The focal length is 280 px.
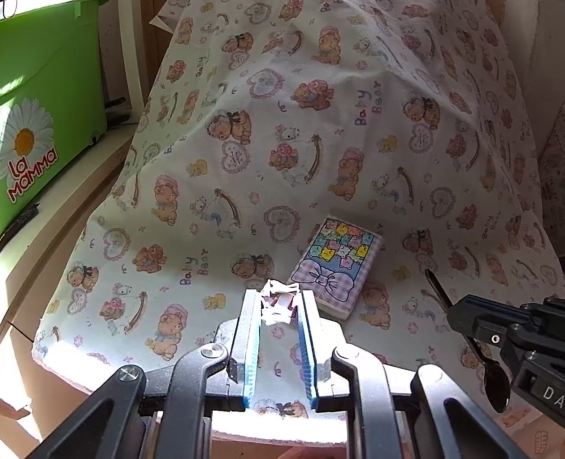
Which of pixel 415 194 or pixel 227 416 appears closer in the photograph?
pixel 227 416

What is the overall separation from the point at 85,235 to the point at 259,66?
242 mm

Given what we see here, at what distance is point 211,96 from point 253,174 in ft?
0.320

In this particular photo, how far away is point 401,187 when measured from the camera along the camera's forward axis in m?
0.241

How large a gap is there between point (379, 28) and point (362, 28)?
2.7cm

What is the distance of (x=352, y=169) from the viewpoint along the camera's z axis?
0.763ft

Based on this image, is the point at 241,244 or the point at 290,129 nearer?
the point at 290,129

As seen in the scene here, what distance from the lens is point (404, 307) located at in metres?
0.214

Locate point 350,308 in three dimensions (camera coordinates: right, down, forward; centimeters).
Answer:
(4.8, 5.6, 18.6)

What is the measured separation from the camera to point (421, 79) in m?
0.206

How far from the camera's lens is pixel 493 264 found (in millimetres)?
248

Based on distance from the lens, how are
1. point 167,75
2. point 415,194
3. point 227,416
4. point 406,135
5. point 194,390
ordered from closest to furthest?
point 194,390
point 227,416
point 406,135
point 415,194
point 167,75

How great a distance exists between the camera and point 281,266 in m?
0.243

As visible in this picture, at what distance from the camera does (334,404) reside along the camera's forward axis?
2.65 inches

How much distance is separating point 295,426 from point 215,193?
0.200m

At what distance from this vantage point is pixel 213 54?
263mm

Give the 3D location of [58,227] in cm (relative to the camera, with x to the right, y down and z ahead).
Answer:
(-28.2, -0.2, 26.4)

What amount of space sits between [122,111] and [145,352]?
1.463 feet

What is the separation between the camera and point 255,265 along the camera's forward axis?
24.4 centimetres

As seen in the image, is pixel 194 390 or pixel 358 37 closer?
pixel 194 390

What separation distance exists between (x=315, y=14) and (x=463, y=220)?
0.883 ft

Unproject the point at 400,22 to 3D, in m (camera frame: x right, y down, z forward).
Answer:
(0.138, -0.238, 0.230)

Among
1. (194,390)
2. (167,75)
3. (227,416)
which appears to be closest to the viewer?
(194,390)
